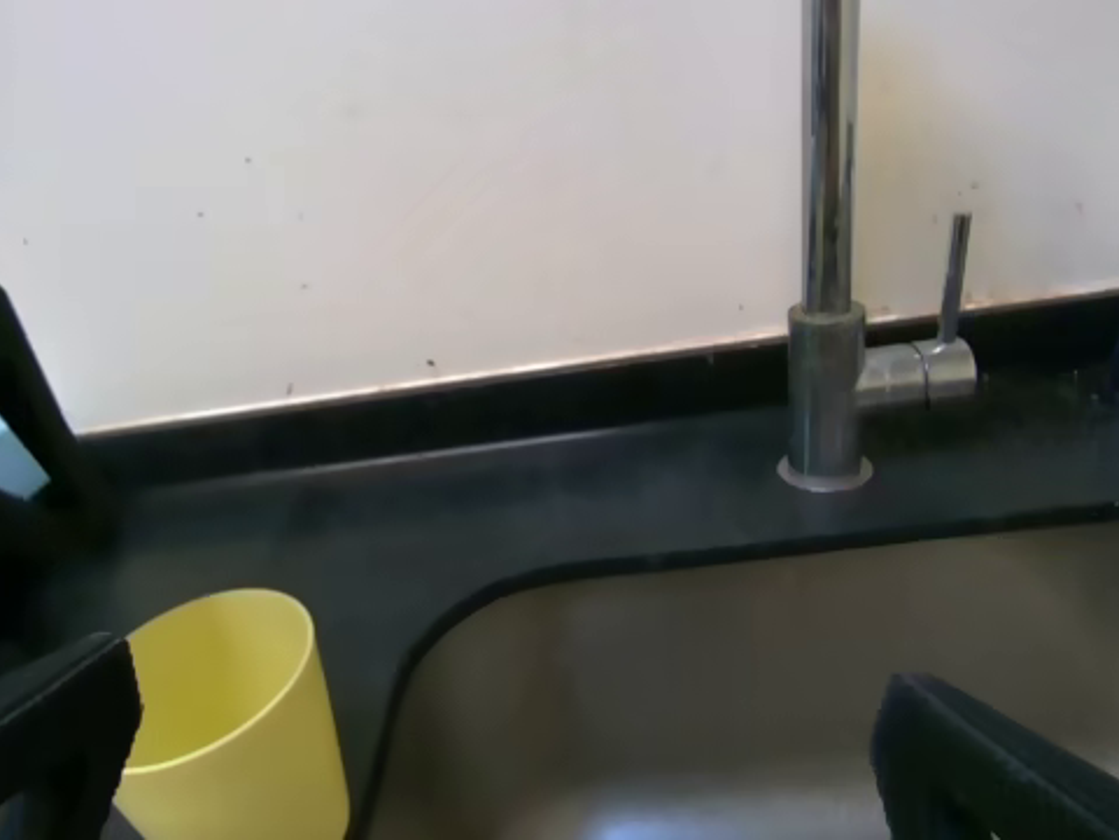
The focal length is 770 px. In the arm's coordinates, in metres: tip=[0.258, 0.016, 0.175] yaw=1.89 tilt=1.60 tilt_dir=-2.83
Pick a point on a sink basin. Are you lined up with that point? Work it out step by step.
Sink basin: pixel (639, 708)
Where the gripper would land, going straight down: below the picture
Offset right in the picture ~ 0.017 m
Offset up in the picture ~ 0.219 m
Picture right, in the arm's axes = (cos(yaw), sin(yaw)) = (cos(1.89), sin(1.89)) = (-0.314, 0.949)
Picture up, in the arm's axes = (-sin(yaw), cos(yaw)) = (-0.949, -0.314)
Move = offset right * picture right + offset up * picture up = 0.017 * (-0.314, 0.949) + 0.219 * (-0.949, -0.314) = (-0.213, -0.053) m
New position = tip + move = (0.258, 0.016) + (-0.213, -0.053) = (0.045, -0.037) m
Distance to move = sqrt((-0.213)**2 + (-0.053)**2) = 0.219 m
Lined up (within 0.02 m)? 0.219 >= 0.02, so no
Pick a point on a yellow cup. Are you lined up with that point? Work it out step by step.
Yellow cup: pixel (236, 761)
Where the gripper would land, going straight down: below the picture
Offset right in the picture ~ -0.096 m
Offset up in the picture ~ 0.074 m
Picture right, in the arm's axes = (cos(yaw), sin(yaw)) = (cos(1.89), sin(1.89)) = (-0.314, 0.949)
Picture up, in the arm's axes = (-sin(yaw), cos(yaw)) = (-0.949, -0.314)
Move = offset right * picture right + offset up * picture up = -0.096 * (-0.314, 0.949) + 0.074 * (-0.949, -0.314) = (-0.040, -0.114) m
New position = tip + move = (0.258, 0.016) + (-0.040, -0.114) = (0.218, -0.098) m
Distance to move = sqrt((-0.040)**2 + (-0.114)**2) = 0.121 m
Lined up (within 0.02 m)? 0.121 >= 0.02, so no
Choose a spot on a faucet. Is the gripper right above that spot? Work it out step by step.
Faucet: pixel (847, 376)
Where the gripper would land, going straight down: below the picture
Offset right in the picture ~ 0.143 m
Offset up in the picture ~ 0.271 m
Picture right, in the arm's axes = (cos(yaw), sin(yaw)) = (cos(1.89), sin(1.89)) = (-0.314, 0.949)
Picture up, in the arm's axes = (-sin(yaw), cos(yaw)) = (-0.949, -0.314)
Move = offset right * picture right + offset up * picture up = 0.143 * (-0.314, 0.949) + 0.271 * (-0.949, -0.314) = (-0.302, 0.051) m
New position = tip + move = (0.258, 0.016) + (-0.302, 0.051) = (-0.044, 0.067) m
Distance to move = sqrt((-0.302)**2 + 0.051**2) = 0.306 m
Lined up (within 0.02 m)? 0.306 >= 0.02, so no
